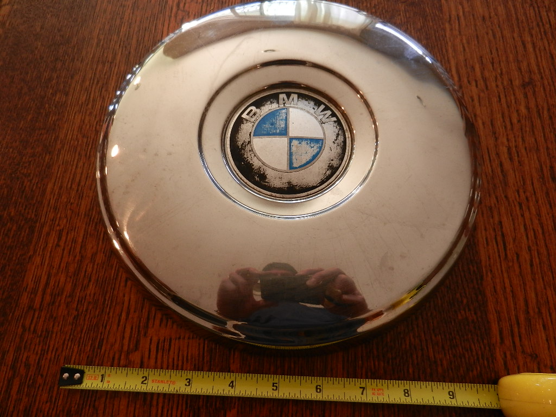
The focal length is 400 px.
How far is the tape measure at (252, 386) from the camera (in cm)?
23.4
